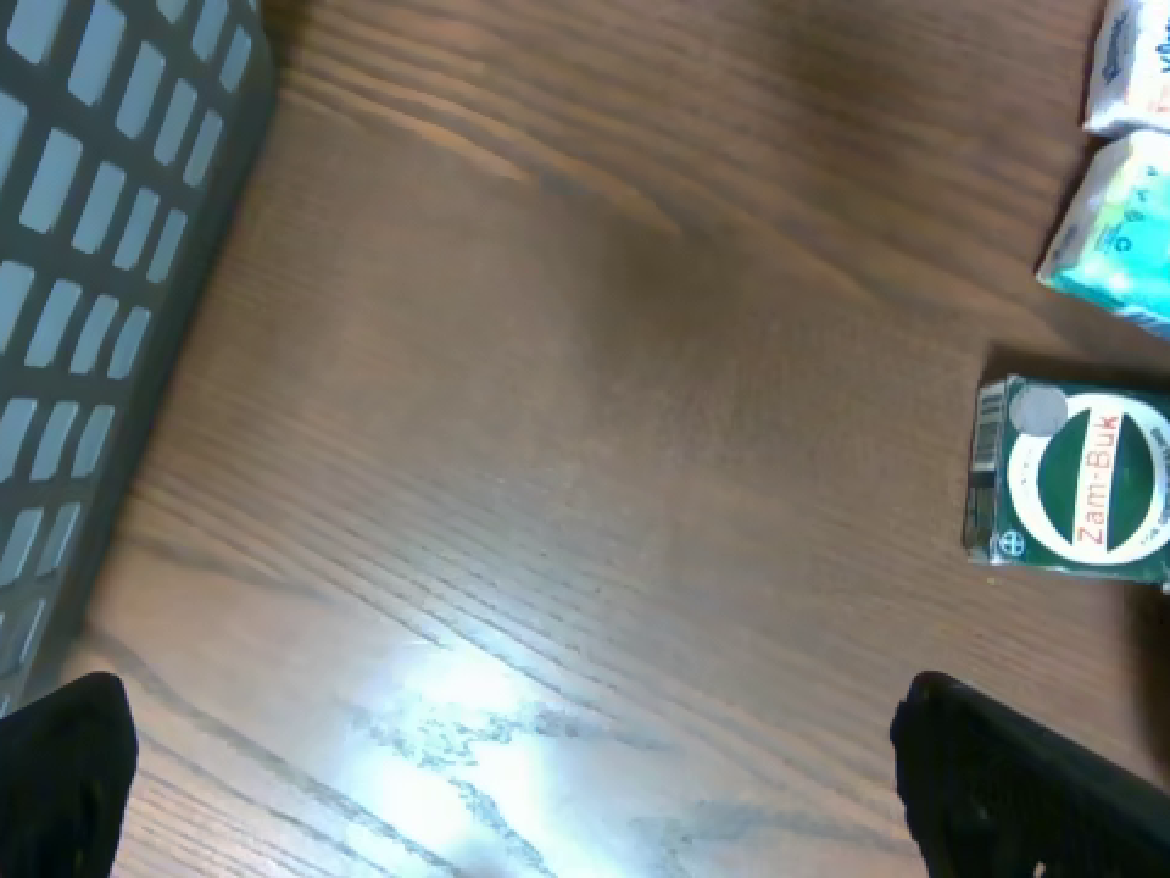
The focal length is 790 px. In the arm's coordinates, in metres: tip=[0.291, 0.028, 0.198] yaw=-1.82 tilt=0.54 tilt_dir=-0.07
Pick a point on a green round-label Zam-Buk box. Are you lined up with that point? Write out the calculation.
Green round-label Zam-Buk box: pixel (1088, 452)
Where the gripper would land: (559, 572)
Offset right in the picture ≈ 0.173 m
Offset up in the picture ≈ 0.044 m
Picture right, in the arm's axes = (cos(yaw), sin(yaw)) = (cos(-1.82), sin(-1.82)) = (-0.247, -0.969)
Picture up, in the arm's axes = (-sin(yaw), cos(yaw)) = (0.969, -0.247)
Move = offset right * picture right + offset up * picture up = 0.173 * (-0.247, -0.969) + 0.044 * (0.969, -0.247) = (0.000, -0.179) m
Goal = tip + move = (0.291, 0.028) + (0.000, -0.179) = (0.291, -0.151) m
Length of the move = sqrt(0.000^2 + (-0.179)^2) = 0.179 m
Lined up (within 0.02 m)? 0.179 >= 0.02, so no
